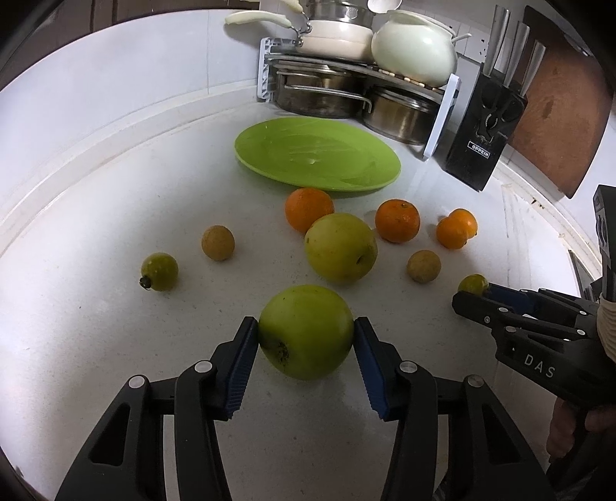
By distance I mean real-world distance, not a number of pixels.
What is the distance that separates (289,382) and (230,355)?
6.3 cm

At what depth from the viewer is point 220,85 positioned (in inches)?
14.76

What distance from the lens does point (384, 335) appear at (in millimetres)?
153

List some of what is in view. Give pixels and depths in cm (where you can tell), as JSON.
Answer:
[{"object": "large green apple", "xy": [306, 332], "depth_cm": 9.7}, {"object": "empty green plate", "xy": [318, 154], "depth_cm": 29.4}, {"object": "black knife block", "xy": [483, 131], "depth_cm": 25.8}, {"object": "brown board", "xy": [558, 116]}]

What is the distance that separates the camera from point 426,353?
14.6 cm

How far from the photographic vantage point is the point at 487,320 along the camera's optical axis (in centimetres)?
12.2

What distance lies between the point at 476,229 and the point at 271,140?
28.9 centimetres

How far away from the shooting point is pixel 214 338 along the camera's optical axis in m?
0.139

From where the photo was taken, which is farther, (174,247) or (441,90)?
(441,90)

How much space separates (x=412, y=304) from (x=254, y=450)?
151mm

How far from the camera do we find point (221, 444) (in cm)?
9.8

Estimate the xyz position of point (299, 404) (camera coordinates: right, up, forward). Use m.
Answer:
(-0.004, -0.083, 0.120)

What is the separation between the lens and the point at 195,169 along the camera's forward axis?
25.6 cm

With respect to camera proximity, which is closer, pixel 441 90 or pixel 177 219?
pixel 177 219

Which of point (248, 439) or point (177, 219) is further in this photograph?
point (177, 219)

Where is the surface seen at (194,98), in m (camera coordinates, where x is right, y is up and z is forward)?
(-0.218, 0.318, 0.346)

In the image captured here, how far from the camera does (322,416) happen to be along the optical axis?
0.117 metres

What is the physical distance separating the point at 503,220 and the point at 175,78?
623 mm
